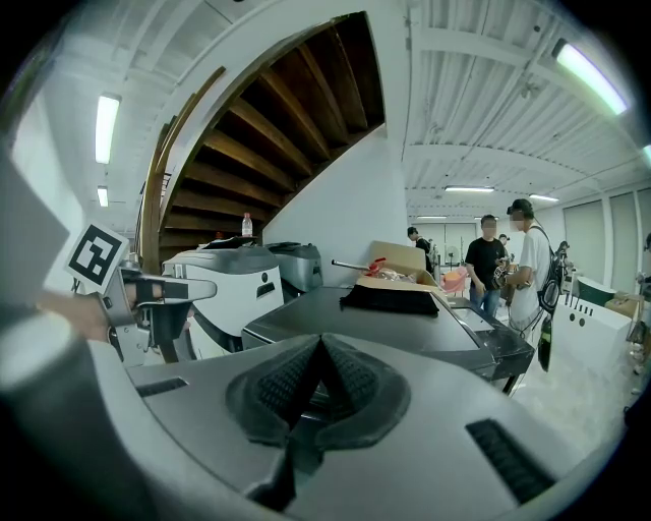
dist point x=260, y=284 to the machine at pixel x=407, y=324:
66 cm
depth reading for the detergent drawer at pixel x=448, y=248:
Detergent drawer not found
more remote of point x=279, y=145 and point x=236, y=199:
Point x=236, y=199
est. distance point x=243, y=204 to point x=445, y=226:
625 cm
